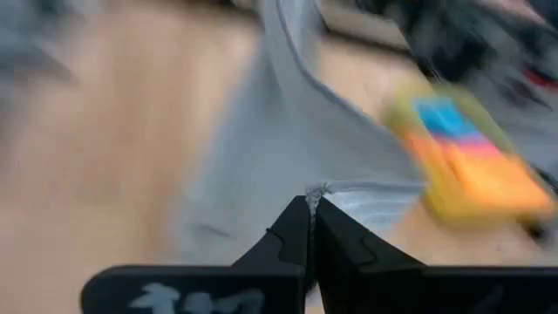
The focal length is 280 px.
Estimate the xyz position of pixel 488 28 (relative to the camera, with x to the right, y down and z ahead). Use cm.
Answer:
(208.4, -131.1, 281.1)

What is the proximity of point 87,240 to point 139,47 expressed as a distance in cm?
29.9

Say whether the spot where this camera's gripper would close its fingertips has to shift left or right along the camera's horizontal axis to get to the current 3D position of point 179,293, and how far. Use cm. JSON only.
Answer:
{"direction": "left", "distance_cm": 2.3}

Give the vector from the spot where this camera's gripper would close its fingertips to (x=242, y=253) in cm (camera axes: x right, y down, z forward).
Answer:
(-4.9, 7.7, 17.8)

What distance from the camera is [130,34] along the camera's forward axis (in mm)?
435

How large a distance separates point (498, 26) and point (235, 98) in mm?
3493

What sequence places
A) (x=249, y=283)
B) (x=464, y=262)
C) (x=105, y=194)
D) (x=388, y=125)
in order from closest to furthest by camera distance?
(x=249, y=283) → (x=105, y=194) → (x=464, y=262) → (x=388, y=125)

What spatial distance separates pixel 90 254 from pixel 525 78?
4.050 m

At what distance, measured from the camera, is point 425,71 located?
679mm

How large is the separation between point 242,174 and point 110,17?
347 millimetres

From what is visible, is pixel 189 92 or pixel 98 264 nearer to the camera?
pixel 98 264

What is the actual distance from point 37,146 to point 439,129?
0.522 meters

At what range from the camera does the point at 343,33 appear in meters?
0.650

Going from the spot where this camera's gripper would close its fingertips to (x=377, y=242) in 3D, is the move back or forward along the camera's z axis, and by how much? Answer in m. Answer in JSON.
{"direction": "back", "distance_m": 0.041}

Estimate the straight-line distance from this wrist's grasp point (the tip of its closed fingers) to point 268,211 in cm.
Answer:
22.2

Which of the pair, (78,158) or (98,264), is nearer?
(98,264)

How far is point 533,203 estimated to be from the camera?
0.383 m

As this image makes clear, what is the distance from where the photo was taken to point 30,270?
0.739 feet

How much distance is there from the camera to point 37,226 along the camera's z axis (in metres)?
0.245

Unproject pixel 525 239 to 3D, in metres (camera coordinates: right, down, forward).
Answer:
(0.378, 0.124, 0.434)

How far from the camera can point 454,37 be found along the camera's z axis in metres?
2.727

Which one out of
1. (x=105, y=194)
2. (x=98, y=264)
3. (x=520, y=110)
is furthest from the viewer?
(x=520, y=110)

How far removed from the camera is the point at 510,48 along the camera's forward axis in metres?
2.926

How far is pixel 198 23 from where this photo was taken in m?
0.512

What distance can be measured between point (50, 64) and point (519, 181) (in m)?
0.652

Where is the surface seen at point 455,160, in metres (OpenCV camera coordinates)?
(0.244, 0.001, 0.392)
